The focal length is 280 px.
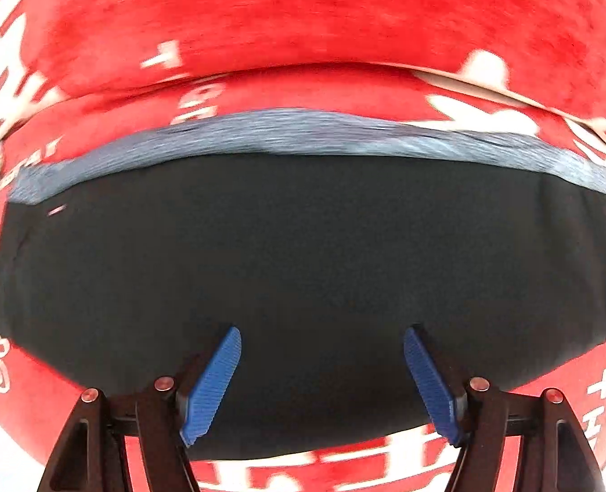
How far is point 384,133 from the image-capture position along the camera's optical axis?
0.518 feet

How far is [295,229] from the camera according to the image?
0.487ft

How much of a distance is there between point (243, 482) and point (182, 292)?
0.122 m

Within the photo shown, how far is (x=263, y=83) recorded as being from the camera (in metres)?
0.192

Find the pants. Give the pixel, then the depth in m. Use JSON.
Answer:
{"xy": [320, 285], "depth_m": 0.141}

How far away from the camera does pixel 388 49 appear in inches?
5.83

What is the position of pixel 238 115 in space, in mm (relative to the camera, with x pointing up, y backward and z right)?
(86, -166, -44)

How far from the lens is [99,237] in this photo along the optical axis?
0.160 m

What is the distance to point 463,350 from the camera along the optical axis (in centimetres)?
12.5

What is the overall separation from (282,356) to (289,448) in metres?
0.054

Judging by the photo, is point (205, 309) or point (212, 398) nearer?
point (212, 398)

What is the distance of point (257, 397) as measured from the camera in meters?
0.129

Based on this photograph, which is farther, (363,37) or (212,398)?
(363,37)

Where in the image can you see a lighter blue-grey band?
[320, 137]

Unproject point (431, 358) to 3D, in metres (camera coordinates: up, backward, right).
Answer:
(-0.038, -0.081, 0.043)

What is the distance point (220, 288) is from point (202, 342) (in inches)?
1.26

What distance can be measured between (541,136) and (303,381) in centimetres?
28.4

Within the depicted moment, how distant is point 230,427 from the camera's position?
125 millimetres
